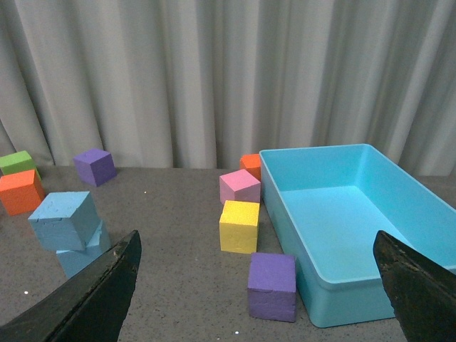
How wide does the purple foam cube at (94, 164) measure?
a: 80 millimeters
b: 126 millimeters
a: 80 millimeters
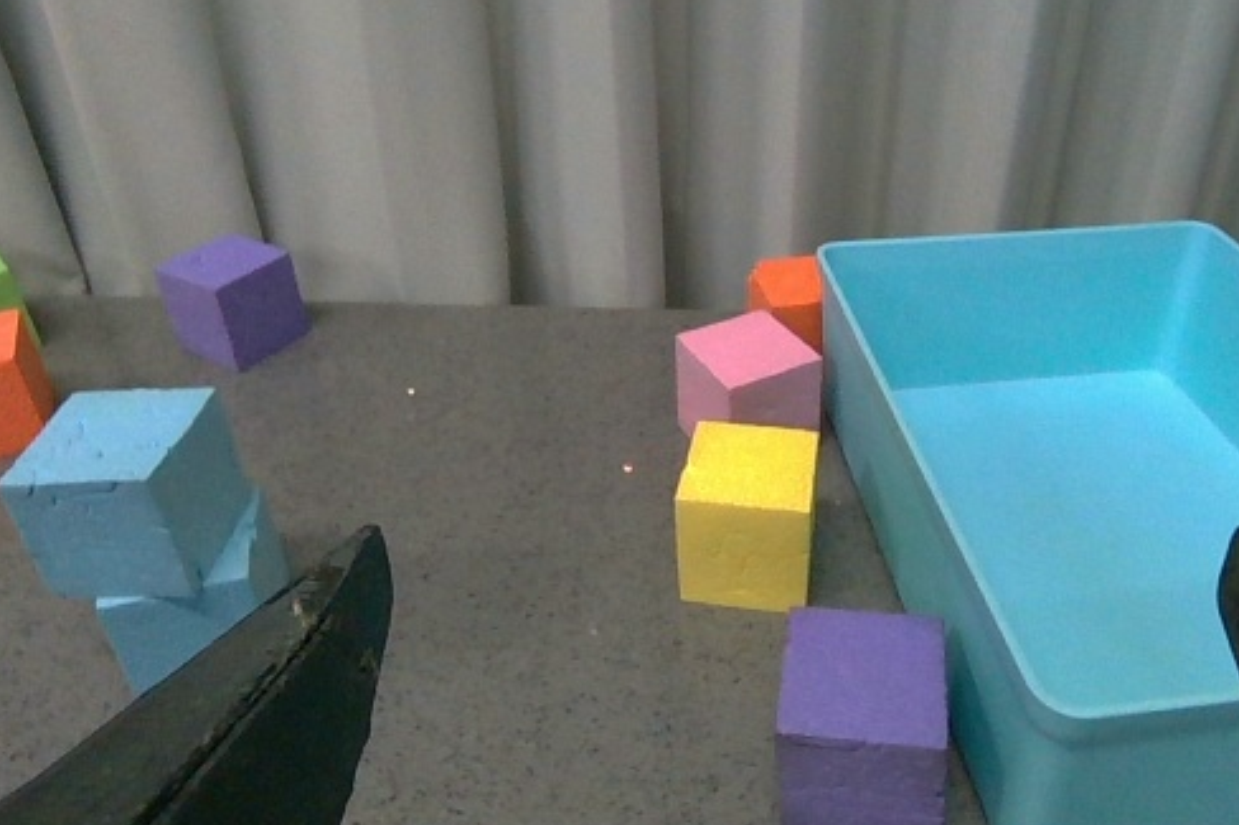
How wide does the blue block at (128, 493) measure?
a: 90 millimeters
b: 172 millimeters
a: 90 millimeters
